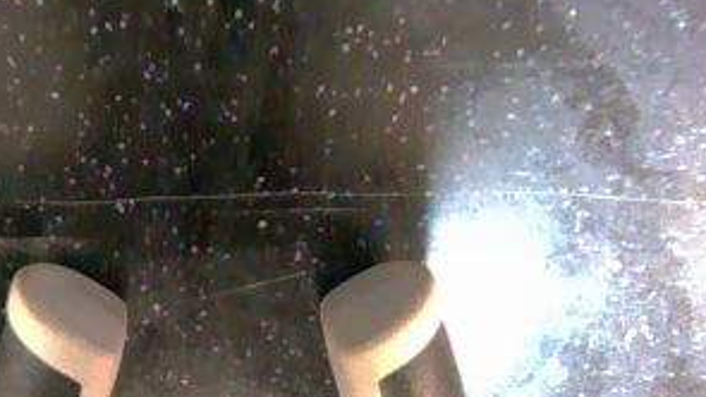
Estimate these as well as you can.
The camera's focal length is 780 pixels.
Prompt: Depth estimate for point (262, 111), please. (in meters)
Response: Approximately 0.082 m.

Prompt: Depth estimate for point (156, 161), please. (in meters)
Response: Approximately 0.081 m.

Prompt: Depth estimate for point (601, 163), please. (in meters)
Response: Approximately 0.093 m.

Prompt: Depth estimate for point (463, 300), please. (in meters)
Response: Approximately 0.094 m.

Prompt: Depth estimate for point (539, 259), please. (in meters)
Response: Approximately 0.094 m.

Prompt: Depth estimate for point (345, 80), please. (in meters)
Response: Approximately 0.084 m.

